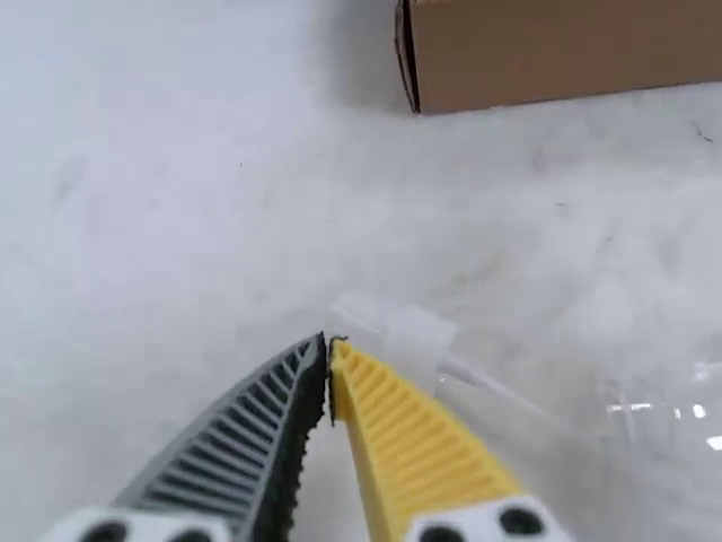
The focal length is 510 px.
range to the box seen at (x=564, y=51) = 17.2 centimetres
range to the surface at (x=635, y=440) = 14.0 centimetres
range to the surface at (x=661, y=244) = 16.3 centimetres
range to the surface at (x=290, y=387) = 11.5 centimetres
